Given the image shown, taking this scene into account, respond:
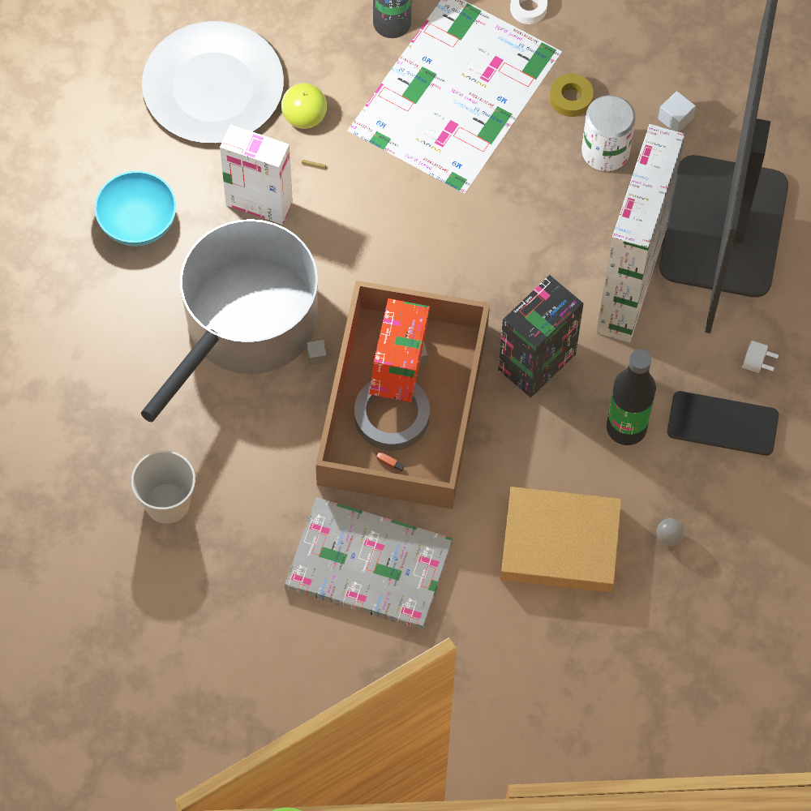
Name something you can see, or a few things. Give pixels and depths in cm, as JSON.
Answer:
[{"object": "monitor", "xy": [710, 203], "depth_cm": 414.2}, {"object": "block", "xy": [676, 112], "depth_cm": 417.4}]

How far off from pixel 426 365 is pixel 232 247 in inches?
13.39

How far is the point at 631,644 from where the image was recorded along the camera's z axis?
3.859 meters

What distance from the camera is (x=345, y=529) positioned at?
12.823 feet

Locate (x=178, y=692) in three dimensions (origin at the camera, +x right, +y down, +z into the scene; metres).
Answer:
(-0.317, 0.402, 3.823)

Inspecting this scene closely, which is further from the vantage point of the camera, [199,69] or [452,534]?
[199,69]

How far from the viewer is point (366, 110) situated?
421.5cm

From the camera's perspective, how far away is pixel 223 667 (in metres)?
3.838

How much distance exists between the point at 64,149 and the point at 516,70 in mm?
710

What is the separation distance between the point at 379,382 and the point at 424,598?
319mm

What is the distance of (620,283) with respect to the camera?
3898mm

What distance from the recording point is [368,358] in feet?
13.243

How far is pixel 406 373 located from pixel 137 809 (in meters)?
0.722

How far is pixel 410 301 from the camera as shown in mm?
4020

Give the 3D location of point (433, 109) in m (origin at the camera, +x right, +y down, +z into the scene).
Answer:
(0.043, -0.458, 4.217)

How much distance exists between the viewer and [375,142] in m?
4.192

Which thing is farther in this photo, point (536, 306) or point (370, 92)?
point (370, 92)
